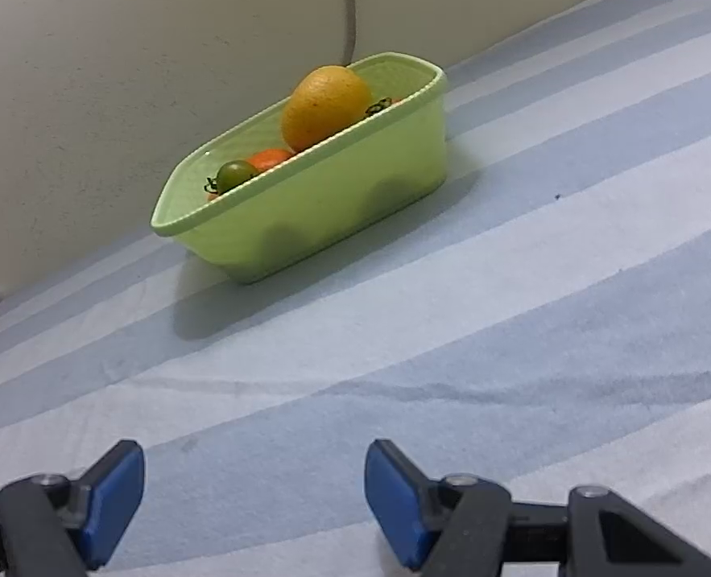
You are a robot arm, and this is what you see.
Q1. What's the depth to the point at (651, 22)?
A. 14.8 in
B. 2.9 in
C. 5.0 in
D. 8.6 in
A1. A.

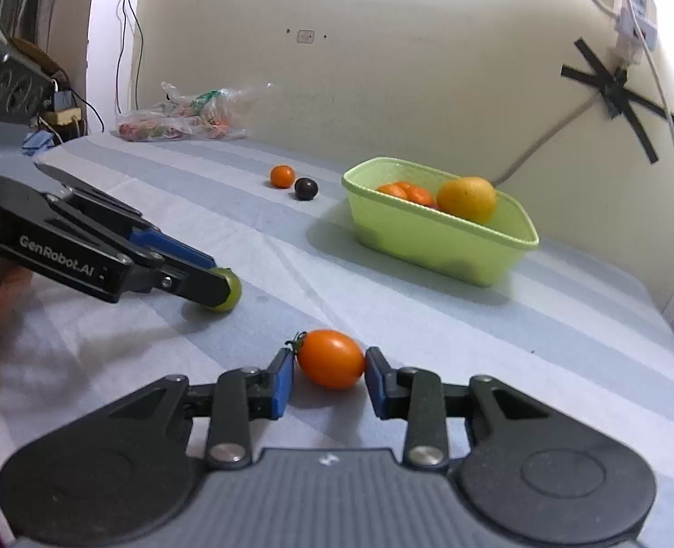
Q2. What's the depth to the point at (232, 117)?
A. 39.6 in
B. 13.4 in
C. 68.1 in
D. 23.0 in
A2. D.

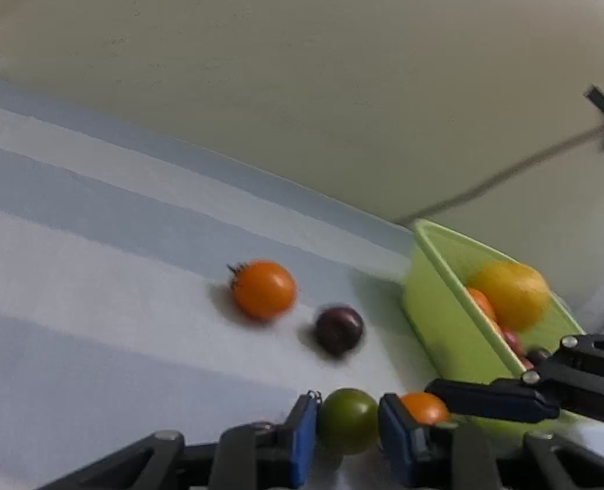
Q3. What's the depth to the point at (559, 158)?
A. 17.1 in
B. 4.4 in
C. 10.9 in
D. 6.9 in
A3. A.

